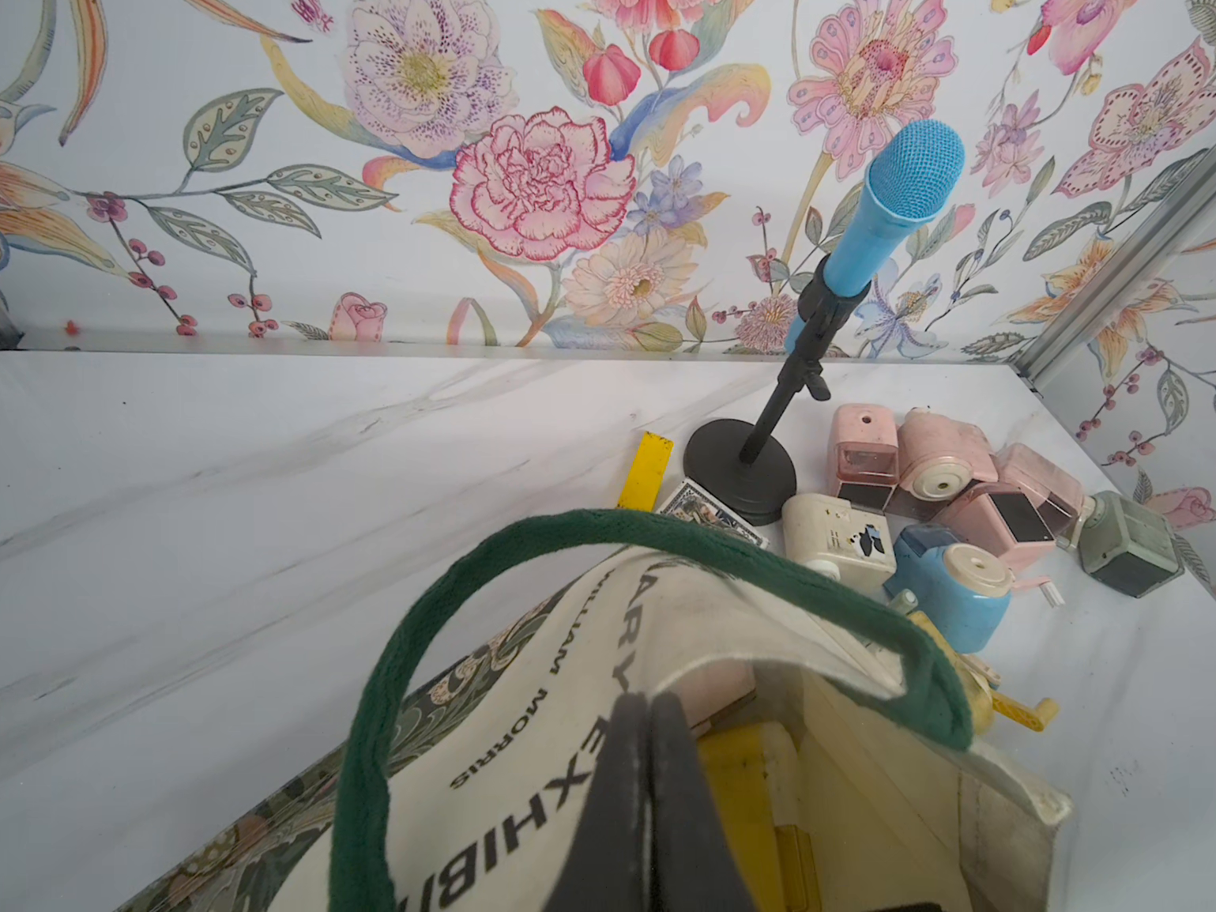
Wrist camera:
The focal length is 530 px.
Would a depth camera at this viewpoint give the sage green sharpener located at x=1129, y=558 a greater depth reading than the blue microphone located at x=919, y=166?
yes
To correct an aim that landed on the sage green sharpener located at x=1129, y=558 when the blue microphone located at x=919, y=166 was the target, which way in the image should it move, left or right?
left
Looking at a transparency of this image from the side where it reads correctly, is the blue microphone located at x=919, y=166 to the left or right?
right
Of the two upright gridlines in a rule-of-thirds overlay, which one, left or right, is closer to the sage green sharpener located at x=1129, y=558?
right
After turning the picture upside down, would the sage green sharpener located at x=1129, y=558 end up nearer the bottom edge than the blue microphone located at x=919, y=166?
no
